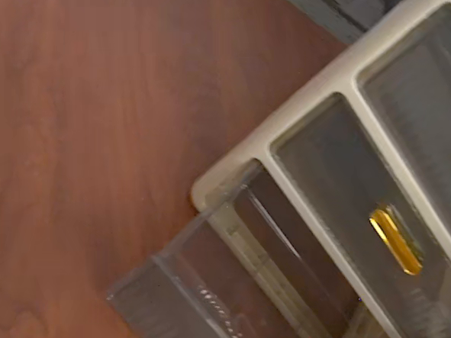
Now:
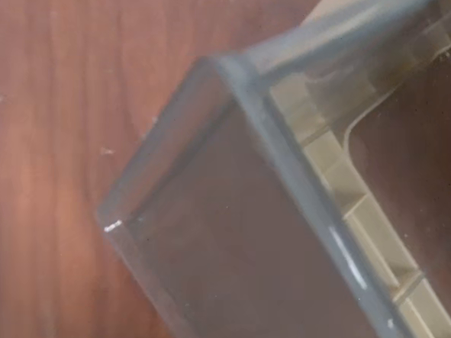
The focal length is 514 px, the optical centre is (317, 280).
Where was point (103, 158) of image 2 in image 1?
[139, 198]
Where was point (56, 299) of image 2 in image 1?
[129, 245]
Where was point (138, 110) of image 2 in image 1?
[149, 181]
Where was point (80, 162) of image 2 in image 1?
[132, 199]
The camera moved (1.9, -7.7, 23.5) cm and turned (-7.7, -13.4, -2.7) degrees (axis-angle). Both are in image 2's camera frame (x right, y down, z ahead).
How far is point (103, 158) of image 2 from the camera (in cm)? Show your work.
Same point in image 1: (139, 198)
Lens distortion: small, but non-square pixels can throw off triangulation
Estimated depth: about 13.1 cm
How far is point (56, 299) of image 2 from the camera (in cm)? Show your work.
Same point in image 1: (129, 245)
Lens distortion: small
Without the rotation = (129, 245) rotated by (7.7, 13.4, 2.7) degrees = (258, 172)
Shift in x = 258 - 56 = 202 px
Pixels from centre = 258 - 317 = -59 px
Depth = (focal length * move right - pixels from centre * move ahead) / shift = (514 * 1.9 - (-59) * 23.5) / 202 = (976.6 - (-1386.5)) / 202 = 2363.1 / 202 = 11.7 cm
